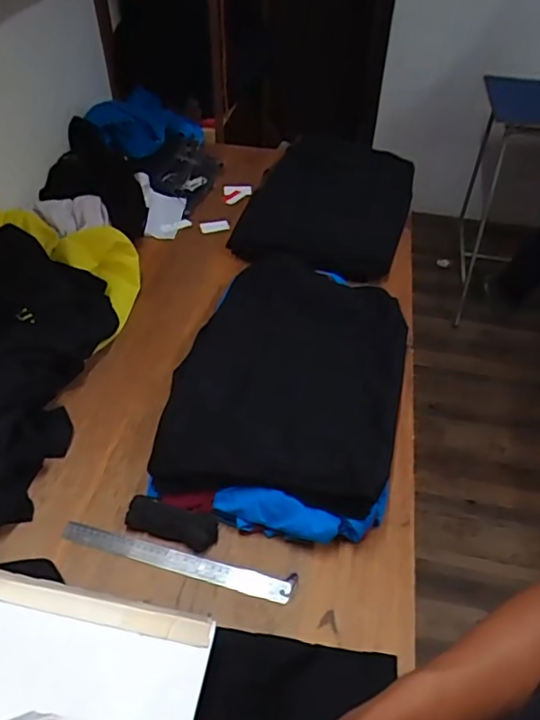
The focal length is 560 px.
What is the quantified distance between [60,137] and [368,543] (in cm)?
121.0

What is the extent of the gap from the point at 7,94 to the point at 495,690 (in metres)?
1.387

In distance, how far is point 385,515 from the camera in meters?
0.831

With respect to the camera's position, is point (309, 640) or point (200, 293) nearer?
point (309, 640)

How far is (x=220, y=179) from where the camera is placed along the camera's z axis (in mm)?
1431

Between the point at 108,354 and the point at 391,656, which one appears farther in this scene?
the point at 108,354

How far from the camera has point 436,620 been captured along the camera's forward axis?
1.476 meters

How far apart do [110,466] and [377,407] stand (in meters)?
0.451

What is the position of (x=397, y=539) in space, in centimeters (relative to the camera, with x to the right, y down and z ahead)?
(18.3, 25.7, 80.4)

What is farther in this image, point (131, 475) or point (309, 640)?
point (131, 475)

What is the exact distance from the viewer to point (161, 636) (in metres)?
0.542

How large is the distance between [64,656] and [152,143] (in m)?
1.190

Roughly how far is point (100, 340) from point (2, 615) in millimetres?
569

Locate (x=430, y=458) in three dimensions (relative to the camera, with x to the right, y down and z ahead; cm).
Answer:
(53.2, 32.7, 185.5)

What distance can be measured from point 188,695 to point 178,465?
0.319 meters

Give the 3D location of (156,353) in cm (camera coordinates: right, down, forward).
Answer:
(-21.8, -1.3, 107.1)

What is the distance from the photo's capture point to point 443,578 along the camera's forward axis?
5.144ft

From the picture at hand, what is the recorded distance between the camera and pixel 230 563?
2.511 feet

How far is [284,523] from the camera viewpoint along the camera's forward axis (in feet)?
2.527

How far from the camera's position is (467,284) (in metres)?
2.382

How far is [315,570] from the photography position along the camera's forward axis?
30.11 inches

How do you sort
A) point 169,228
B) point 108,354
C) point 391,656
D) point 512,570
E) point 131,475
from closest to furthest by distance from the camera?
1. point 391,656
2. point 131,475
3. point 108,354
4. point 169,228
5. point 512,570

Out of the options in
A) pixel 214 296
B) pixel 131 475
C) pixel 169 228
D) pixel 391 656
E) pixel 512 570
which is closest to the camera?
pixel 391 656
